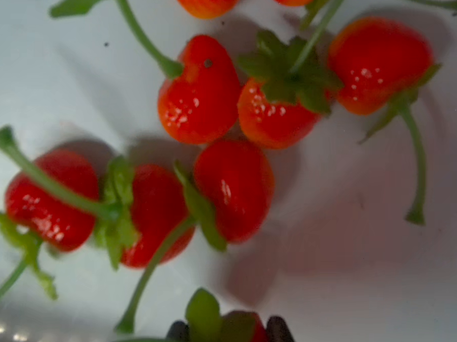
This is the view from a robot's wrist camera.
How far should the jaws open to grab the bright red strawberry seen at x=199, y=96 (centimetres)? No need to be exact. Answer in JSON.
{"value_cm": 2}
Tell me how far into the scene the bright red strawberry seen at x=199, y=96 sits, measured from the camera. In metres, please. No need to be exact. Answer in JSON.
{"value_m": 0.09}
